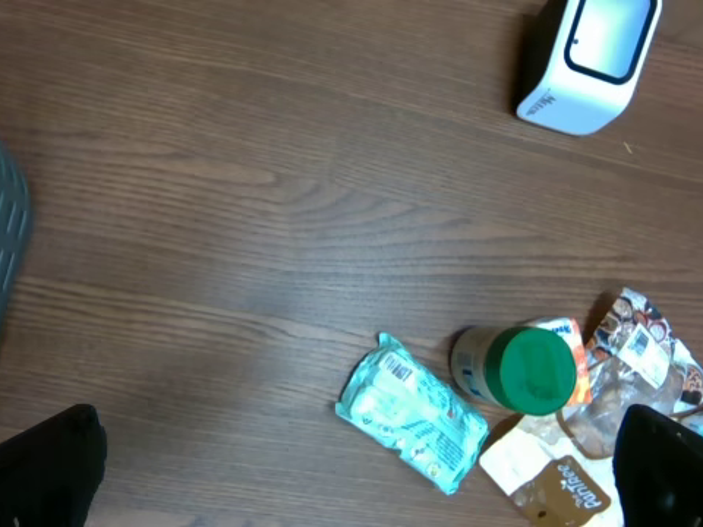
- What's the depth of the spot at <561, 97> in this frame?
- 43.4 centimetres or so.
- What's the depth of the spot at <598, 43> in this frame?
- 42.1 centimetres or so.
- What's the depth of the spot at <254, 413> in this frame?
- 38.6 centimetres or so.
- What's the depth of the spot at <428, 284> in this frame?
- 43.5 centimetres or so.
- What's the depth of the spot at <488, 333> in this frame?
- 39.7 centimetres or so.
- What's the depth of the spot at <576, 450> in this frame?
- 42.0 centimetres or so.
